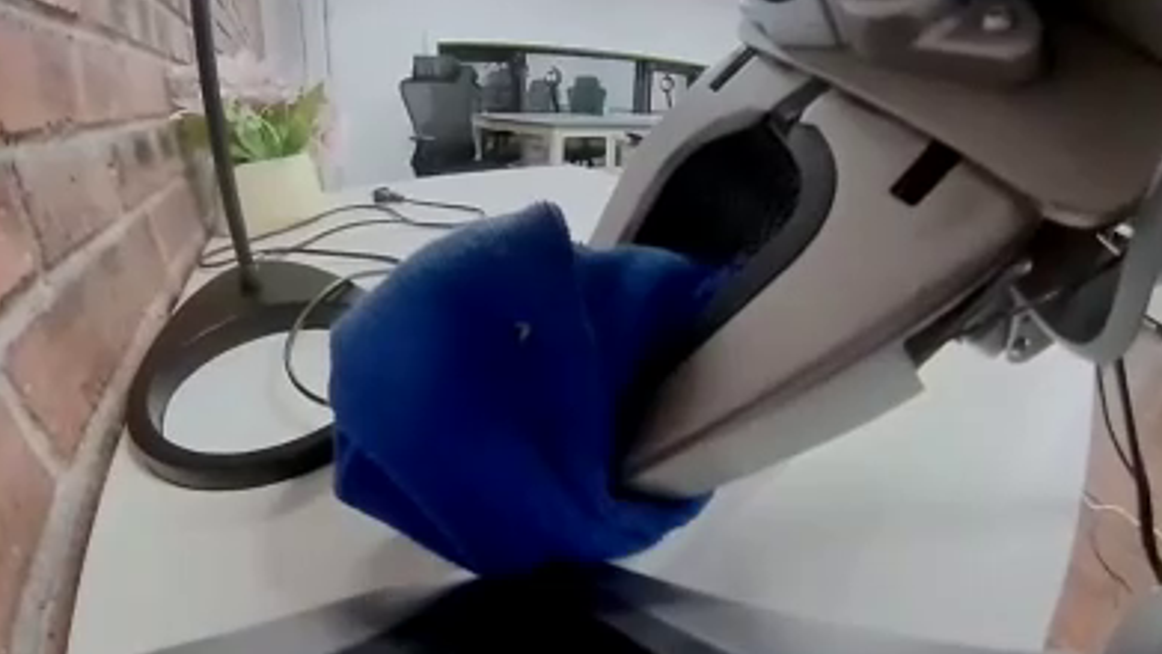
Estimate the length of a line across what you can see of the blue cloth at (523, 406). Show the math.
Physical size ≈ 6.7 cm
Edge pixels: (523, 212), (523, 569)
Size in pixels = 569 − 212 = 357 px
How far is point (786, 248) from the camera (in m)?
0.07
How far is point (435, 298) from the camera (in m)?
0.08
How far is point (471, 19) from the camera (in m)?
3.14
